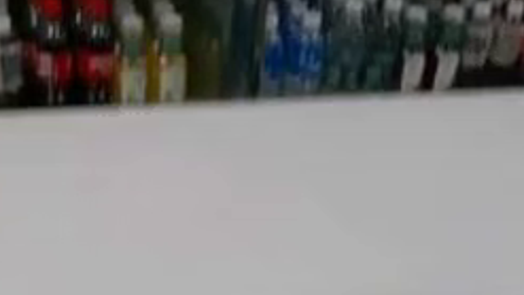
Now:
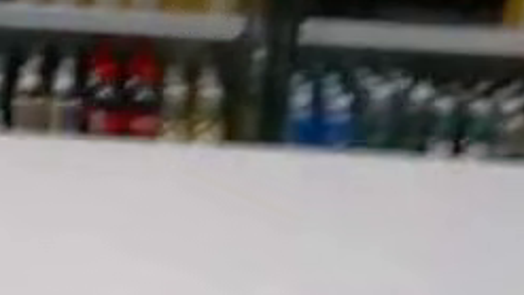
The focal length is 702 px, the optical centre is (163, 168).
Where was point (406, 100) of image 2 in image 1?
[379, 13]
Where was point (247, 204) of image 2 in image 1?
[400, 186]
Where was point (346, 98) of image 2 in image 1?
[315, 16]
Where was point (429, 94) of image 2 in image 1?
[401, 4]
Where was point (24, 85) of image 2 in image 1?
out of view
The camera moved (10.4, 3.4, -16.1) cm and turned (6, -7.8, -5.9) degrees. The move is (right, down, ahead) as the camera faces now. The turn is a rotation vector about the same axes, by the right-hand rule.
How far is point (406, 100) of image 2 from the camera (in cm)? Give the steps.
Same point in image 1: (379, 13)
Lens distortion: small
With the camera's turn undone = (379, 13) rotated by (-6, 7.8, 5.9) degrees = (496, 111)
Shift in x = 496 - 406 = 90 px
Pixels from centre = 496 - 163 = 333 px
Depth = (focal length * move right - pixels from centre * move ahead) / shift = (702 * 10.4 - 333 * (-16.1)) / 90 = (7300.8 - (-5361.3)) / 90 = 12662.1 / 90 = 140.7 cm
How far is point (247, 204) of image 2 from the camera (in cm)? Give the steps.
Same point in image 1: (400, 186)
Lens distortion: small
With the camera's turn undone = (400, 186) rotated by (-6, 7.8, 5.9) degrees = (508, 294)
Shift in x = 508 - 247 = 261 px
Pixels from centre = 508 - 163 = 345 px
Depth = (focal length * move right - pixels from centre * move ahead) / shift = (702 * 10.4 - 345 * (-16.1)) / 261 = (7300.8 - (-5554.5)) / 261 = 12855.3 / 261 = 49.3 cm
